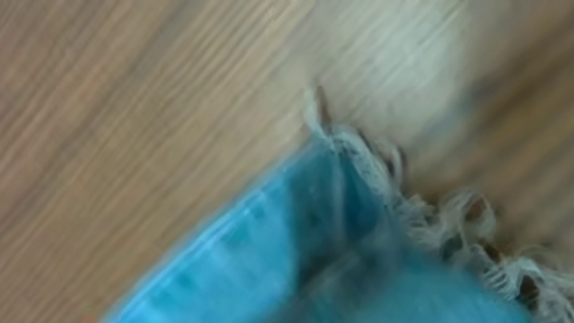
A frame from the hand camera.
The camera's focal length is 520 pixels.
viewer distance to the frayed hem seen at x=479, y=250:
15.4 cm
pixel x=217, y=91 z-depth:
17.6 cm
sensor-to-pixel x=355, y=166 distance:
16.3 cm
shallower of pixel x=118, y=220 and pixel x=342, y=27:
Pixel x=342, y=27
